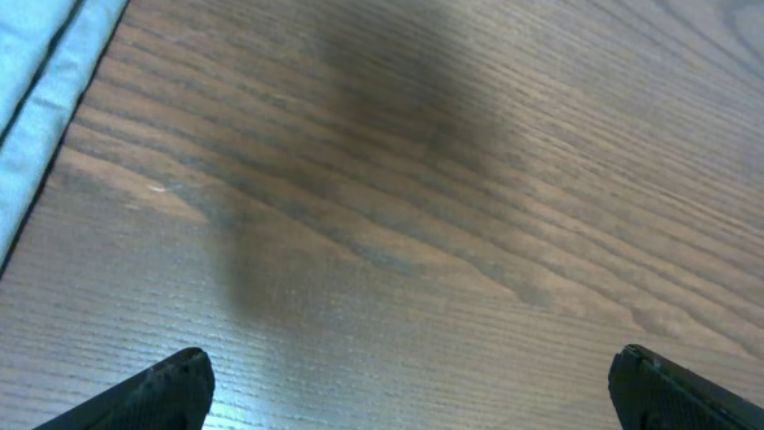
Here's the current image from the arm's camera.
(1) whats the distance to the fabric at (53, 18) from the gripper fingers
[A] 126 millimeters
[B] 78 millimeters
[C] 328 millimeters
[D] 203 millimeters
Solution: D
